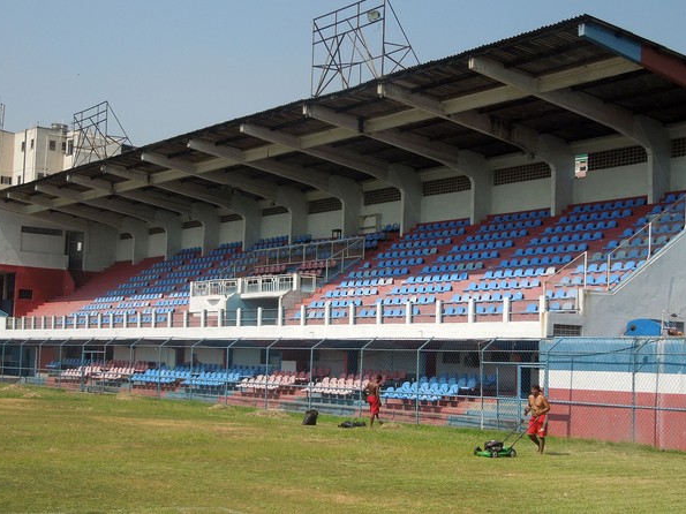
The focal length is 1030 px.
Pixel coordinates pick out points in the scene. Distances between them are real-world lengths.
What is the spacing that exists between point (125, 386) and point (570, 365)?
25414 millimetres

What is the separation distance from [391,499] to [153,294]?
140 ft

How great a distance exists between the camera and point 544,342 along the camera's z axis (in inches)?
1061

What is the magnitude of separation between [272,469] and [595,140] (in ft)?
84.3

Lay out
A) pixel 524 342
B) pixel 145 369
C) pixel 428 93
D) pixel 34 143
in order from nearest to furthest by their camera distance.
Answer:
pixel 524 342, pixel 428 93, pixel 145 369, pixel 34 143

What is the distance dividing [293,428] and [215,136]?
63.0 feet

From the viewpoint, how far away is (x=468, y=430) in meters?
28.1

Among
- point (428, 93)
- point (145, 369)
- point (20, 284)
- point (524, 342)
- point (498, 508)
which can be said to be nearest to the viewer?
point (498, 508)

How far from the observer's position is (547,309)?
96.0ft

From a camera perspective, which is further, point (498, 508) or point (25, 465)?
point (25, 465)

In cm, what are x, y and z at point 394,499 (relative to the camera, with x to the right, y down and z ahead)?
(72, 335, 1431)

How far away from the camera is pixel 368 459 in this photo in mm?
20086

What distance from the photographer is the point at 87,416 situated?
1159 inches

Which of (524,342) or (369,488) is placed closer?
(369,488)

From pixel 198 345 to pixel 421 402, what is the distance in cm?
1173

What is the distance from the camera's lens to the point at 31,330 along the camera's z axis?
54.4 metres

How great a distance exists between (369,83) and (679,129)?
36.7 ft

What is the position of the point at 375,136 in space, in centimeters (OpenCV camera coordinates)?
(123, -460, 3949)

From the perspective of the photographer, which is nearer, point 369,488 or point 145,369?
point 369,488

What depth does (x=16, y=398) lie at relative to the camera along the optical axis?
3853cm

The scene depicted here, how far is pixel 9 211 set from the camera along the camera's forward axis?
205ft

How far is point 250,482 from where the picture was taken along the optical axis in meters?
15.8

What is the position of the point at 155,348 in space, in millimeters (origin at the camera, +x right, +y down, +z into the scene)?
(-9026, 4402, 49576)
